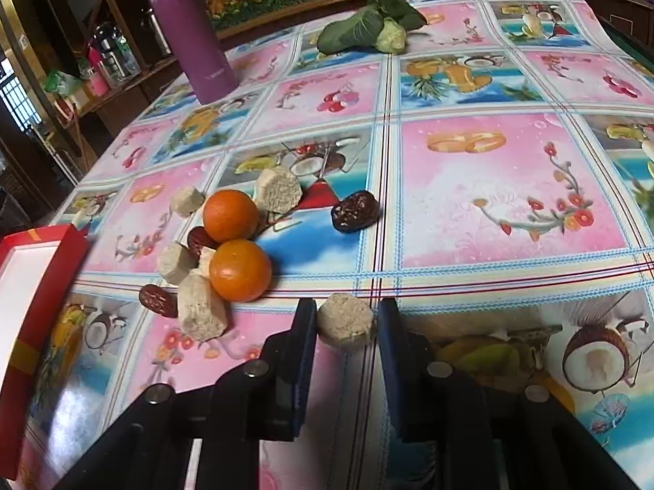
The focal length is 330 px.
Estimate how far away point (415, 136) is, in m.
0.216
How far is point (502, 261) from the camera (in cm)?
13.7
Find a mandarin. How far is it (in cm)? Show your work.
Position in the image: (241, 269)
Endpoints: (240, 239), (240, 301)
Size in pixels = 301 - 239 = 62 px
Physical size ~ 3.0 cm
Distance from the camera = focal length * physical size / size in pixels = 330 * 3.0 / 62 = 16.0 cm
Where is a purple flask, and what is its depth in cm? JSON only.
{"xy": [177, 0], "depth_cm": 28.7}
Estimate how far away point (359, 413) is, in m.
0.109
